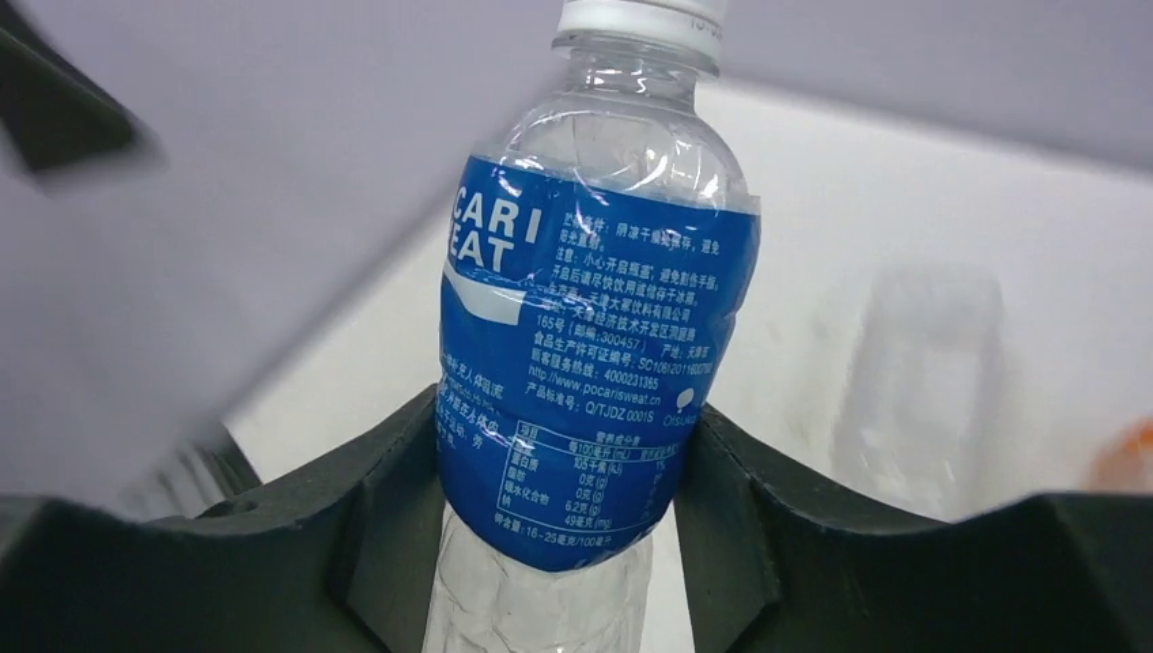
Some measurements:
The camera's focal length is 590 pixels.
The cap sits 10.7 centimetres from the camera.
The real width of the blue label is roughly 5.1 centimetres.
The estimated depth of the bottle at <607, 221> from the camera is 9.8 centimetres.
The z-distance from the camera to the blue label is 10.0 centimetres.
